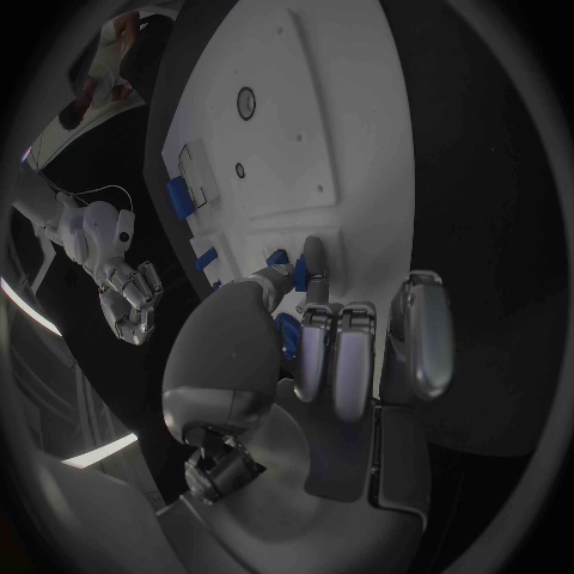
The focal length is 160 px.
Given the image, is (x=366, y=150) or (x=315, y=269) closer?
(x=366, y=150)

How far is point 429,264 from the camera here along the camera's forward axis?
9.0 centimetres

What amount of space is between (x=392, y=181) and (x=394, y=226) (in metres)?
0.025

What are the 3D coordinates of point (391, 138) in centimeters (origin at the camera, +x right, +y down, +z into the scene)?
(5.9, -6.8, 6.6)

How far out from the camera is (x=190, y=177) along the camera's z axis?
17.5 centimetres

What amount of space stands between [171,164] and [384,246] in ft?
1.178

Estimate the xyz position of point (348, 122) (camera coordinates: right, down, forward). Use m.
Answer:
(0.036, -0.080, 0.075)

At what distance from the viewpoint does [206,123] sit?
13.5 cm

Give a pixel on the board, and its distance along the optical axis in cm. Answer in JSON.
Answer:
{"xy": [324, 133], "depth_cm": 8.1}

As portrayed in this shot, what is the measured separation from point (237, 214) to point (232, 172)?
0.048m

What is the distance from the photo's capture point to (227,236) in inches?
8.75

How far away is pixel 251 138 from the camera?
0.109 metres

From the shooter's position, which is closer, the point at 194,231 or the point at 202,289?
the point at 194,231

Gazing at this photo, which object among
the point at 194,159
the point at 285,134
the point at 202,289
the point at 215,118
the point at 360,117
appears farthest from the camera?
the point at 202,289

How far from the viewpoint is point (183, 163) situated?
0.549 feet

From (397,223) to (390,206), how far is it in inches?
0.41

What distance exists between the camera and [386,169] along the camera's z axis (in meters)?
0.077

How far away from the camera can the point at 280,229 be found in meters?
0.152
